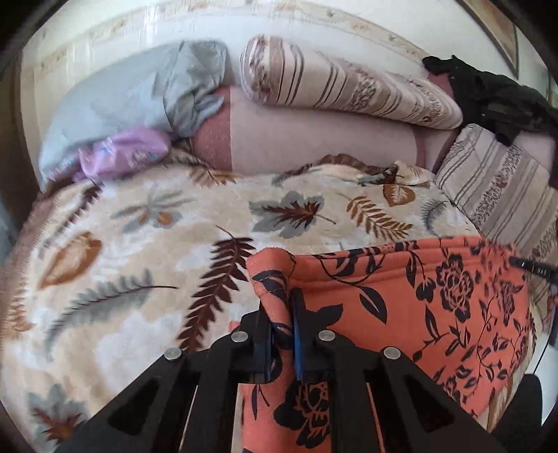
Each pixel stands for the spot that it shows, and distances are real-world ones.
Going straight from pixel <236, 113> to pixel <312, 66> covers 21.5 centimeters.
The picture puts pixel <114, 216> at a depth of 31.4 centimeters.
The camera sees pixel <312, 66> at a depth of 34.3 centimeters.
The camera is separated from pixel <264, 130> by 47.7 centimeters.
